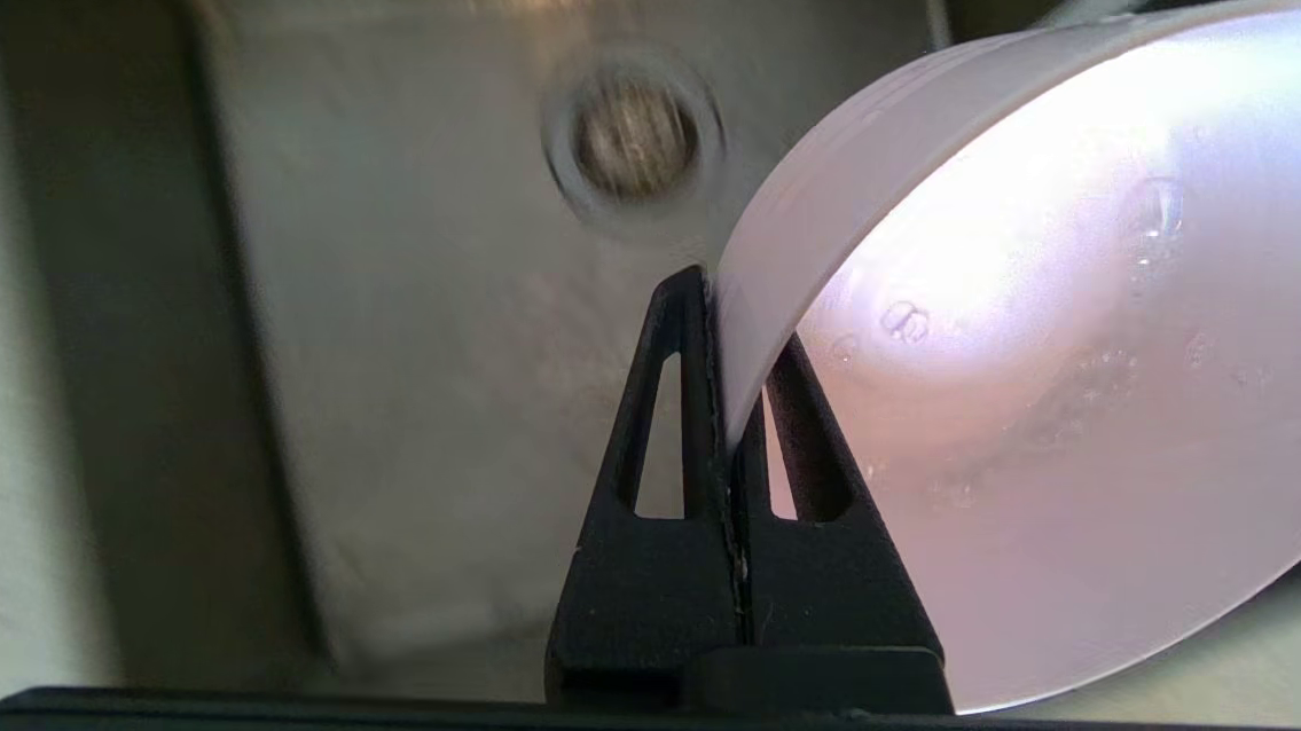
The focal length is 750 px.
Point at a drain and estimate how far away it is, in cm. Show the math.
Location: (629, 131)
Edge pixels: (599, 52), (663, 219)
Size in the image = √((663 − 599)² + (219 − 52)²) = 179 px
True size ≈ 11.2 cm
Distance from the camera = focal length × true size / size in the image = 750 × 11.2 / 179 = 46.9 cm
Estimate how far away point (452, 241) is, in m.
0.447
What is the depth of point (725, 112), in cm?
49.5
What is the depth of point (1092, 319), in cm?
17.2
